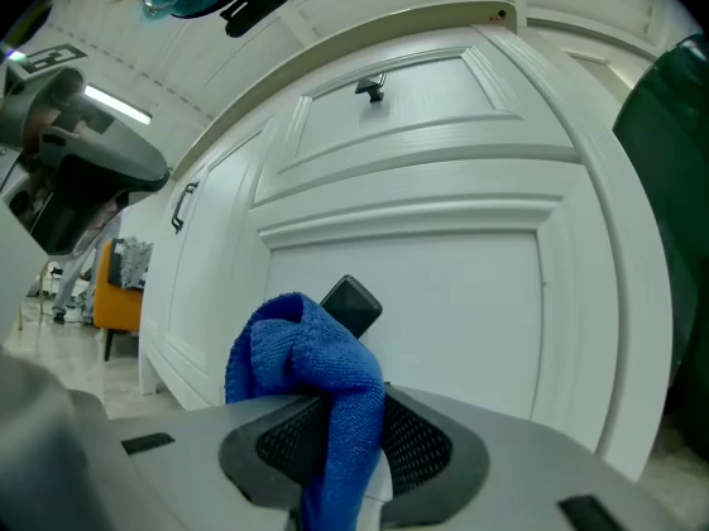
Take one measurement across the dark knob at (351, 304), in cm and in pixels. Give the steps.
Real size ≈ 3.0 cm
Opposite edges: (332, 287), (373, 323)
Size in pixels = sqrt((373 - 332)^2 + (323 - 287)^2) = 55 px
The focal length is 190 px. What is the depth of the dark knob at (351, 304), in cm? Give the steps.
Depth = focal length * real size / size in pixels = 190 * 3.0 / 55 = 10.4 cm
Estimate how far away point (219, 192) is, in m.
0.256
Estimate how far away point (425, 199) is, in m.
0.105
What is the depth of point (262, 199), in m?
0.176
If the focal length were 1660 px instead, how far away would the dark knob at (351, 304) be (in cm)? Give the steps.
Depth = focal length * real size / size in pixels = 1660 * 3.0 / 55 = 90.5 cm
